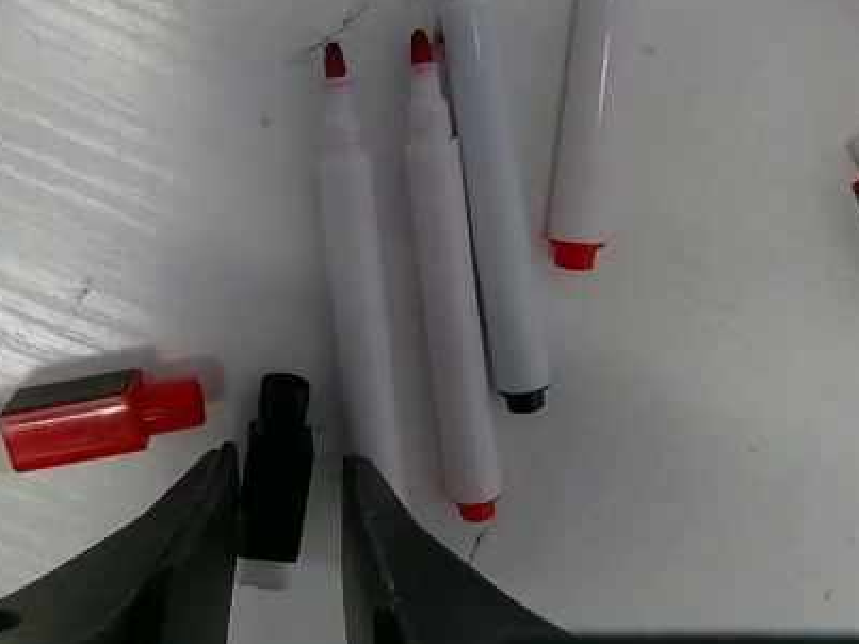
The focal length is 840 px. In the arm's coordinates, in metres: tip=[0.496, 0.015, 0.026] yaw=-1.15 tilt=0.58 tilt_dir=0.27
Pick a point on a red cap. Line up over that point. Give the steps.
Red cap: pixel (570, 254)
Where the gripper would land: (289, 468)
Offset right in the picture ~ 0.049 m
Offset up in the picture ~ 0.037 m
Picture right, in the arm's axes = (cos(yaw), sin(yaw)) = (cos(-1.15), sin(-1.15)) = (0.408, -0.913)
Picture up, in the arm's axes = (-sin(yaw), cos(yaw)) = (0.913, 0.408)
Move = offset right * picture right + offset up * picture up = 0.049 * (0.408, -0.913) + 0.037 * (0.913, 0.408) = (0.054, -0.030) m
Goal = tip + move = (0.496, 0.015) + (0.054, -0.030) = (0.550, -0.015) m
Length of the move = sqrt(0.054**2 + (-0.030)**2) = 0.062 m
Lined up before the move (within 0.02 m)? 0.062 >= 0.02, so no
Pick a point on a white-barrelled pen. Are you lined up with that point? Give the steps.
White-barrelled pen: pixel (348, 165)
Where the gripper would land: (289, 468)
Offset right in the picture ~ 0.010 m
Offset up in the picture ~ 0.052 m
Picture right, in the arm's axes = (cos(yaw), sin(yaw)) = (cos(-1.15), sin(-1.15)) = (0.408, -0.913)
Picture up, in the arm's axes = (-sin(yaw), cos(yaw)) = (0.913, 0.408)
Move = offset right * picture right + offset up * picture up = 0.010 * (0.408, -0.913) + 0.052 * (0.913, 0.408) = (0.052, 0.012) m
Goal = tip + move = (0.496, 0.015) + (0.052, 0.012) = (0.548, 0.027) m
Length of the move = sqrt(0.052**2 + 0.012**2) = 0.053 m
Lined up (within 0.02 m)? 0.053 >= 0.02, so no
